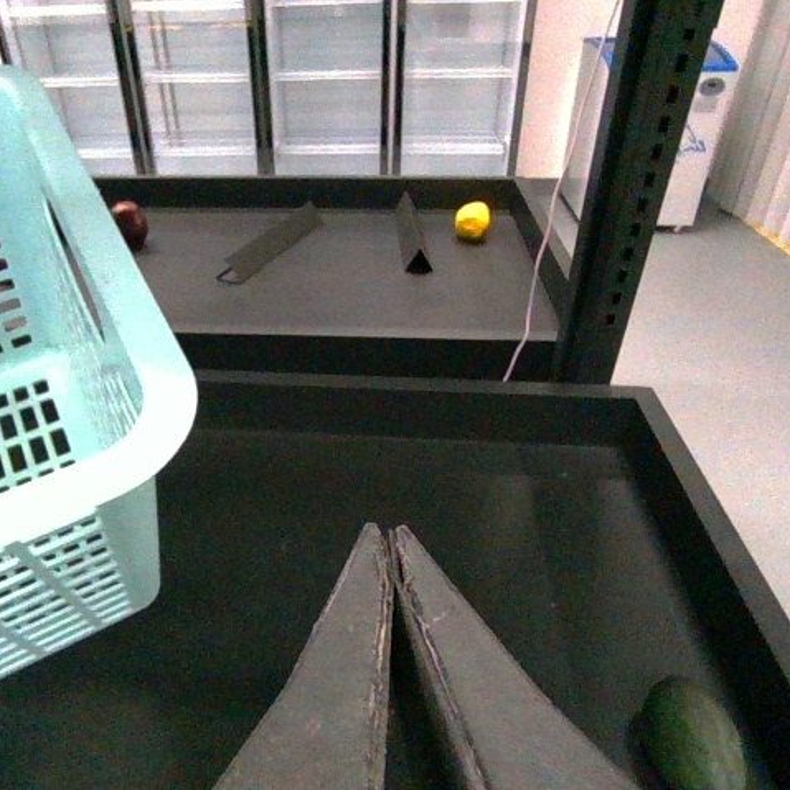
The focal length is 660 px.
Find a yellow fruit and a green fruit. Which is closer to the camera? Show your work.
Yellow fruit: pixel (472, 221), depth ≈ 126.4 cm
Green fruit: pixel (695, 734), depth ≈ 43.3 cm
Comparison: 43.3 < 126.4
Closer: green fruit
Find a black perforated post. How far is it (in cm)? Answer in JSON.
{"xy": [637, 182], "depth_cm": 63.0}
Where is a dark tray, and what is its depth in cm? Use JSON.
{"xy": [728, 545], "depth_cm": 54.6}
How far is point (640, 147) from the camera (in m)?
0.611
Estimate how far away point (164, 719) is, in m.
0.488
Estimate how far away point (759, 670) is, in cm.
47.4
